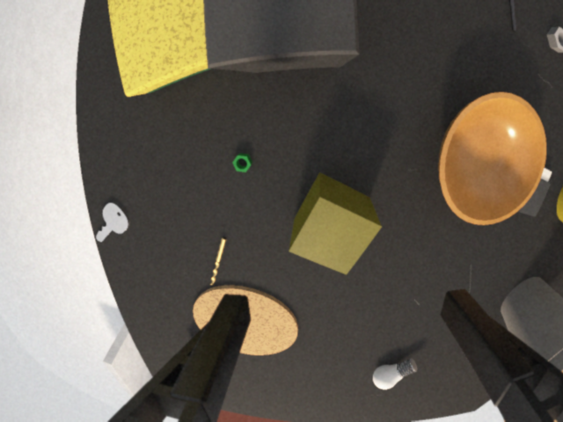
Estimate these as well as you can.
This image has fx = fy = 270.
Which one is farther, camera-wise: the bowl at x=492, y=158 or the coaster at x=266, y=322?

coaster

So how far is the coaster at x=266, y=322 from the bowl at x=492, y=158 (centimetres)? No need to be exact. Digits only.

22

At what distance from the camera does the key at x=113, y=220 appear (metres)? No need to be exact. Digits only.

0.19

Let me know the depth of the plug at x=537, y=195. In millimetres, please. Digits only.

129

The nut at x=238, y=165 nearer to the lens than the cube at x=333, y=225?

no

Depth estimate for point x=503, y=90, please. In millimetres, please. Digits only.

112

